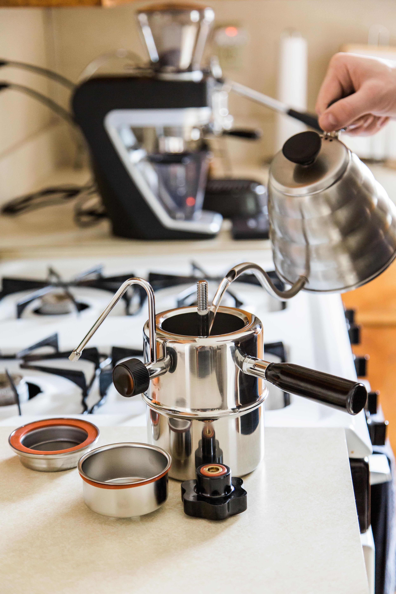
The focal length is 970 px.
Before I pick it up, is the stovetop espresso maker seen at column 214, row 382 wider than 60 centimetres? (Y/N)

N

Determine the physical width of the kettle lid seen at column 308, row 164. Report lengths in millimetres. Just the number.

81

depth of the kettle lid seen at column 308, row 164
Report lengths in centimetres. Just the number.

94.6

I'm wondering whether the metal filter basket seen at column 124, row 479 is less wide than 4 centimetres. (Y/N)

N

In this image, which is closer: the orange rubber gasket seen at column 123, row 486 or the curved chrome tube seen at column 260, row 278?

orange rubber gasket

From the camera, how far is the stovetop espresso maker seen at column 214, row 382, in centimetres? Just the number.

83.6

